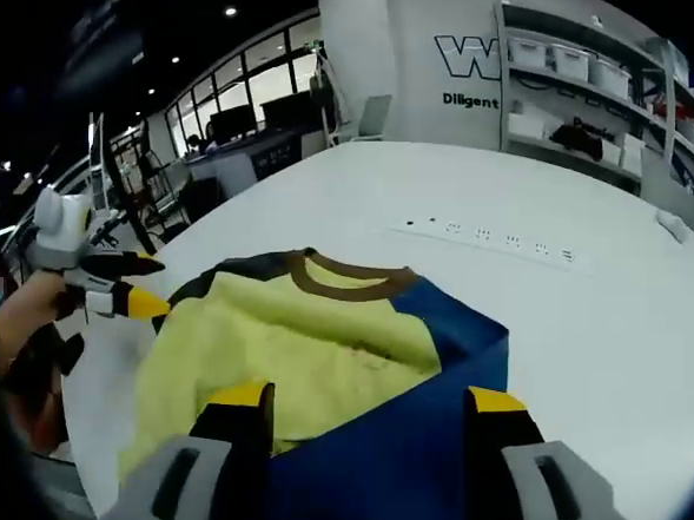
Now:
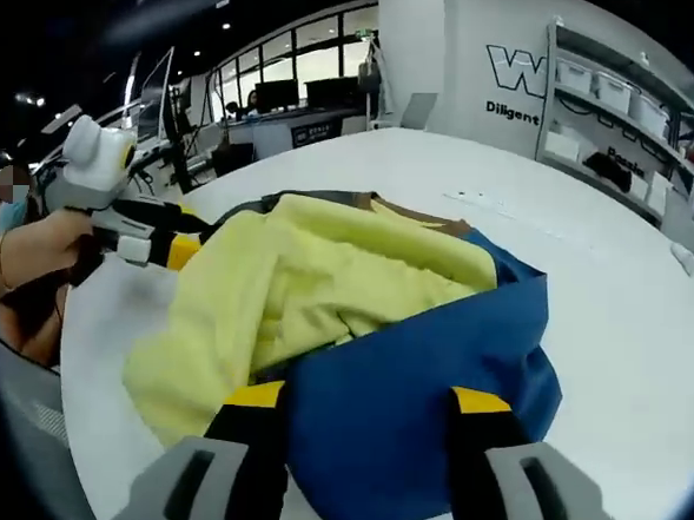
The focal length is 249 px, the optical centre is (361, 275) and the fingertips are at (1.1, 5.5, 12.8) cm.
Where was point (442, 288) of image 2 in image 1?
[378, 373]
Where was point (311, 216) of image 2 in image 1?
[242, 299]
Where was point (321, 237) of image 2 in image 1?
[254, 320]
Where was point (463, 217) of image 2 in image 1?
[408, 263]
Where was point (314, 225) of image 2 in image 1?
[247, 308]
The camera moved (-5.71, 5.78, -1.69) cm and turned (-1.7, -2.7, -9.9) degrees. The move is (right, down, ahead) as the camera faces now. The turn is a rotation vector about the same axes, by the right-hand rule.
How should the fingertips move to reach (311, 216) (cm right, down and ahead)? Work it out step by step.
Match in image 1: (242, 299)
Lens distortion: too large to triangulate
Depth ≈ 25.2 cm
Right of the camera ≈ -5.2 cm
Down from the camera ≈ -6.2 cm
From the fingertips = (right, down, depth) - fingertips = (-5.2, -6.2, 25.2) - (1.1, 5.5, 12.8) = (-6.3, -11.7, 12.4) cm
Would closing now pinch that exact spot? no
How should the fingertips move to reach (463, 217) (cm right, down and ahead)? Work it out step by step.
Match in image 1: (408, 263)
Lens distortion: too large to triangulate
Depth ≈ 29.2 cm
Right of the camera ≈ 13.0 cm
Down from the camera ≈ -7.4 cm
From the fingertips = (right, down, depth) - fingertips = (13.0, -7.4, 29.2) - (1.1, 5.5, 12.8) = (11.9, -12.9, 16.4) cm
Would closing now pinch that exact spot? no
